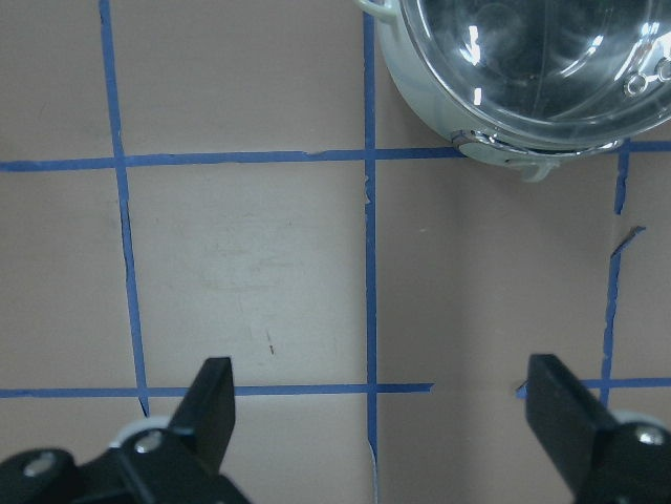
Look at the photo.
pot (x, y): 525,74
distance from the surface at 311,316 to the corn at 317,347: Can't see any corn.
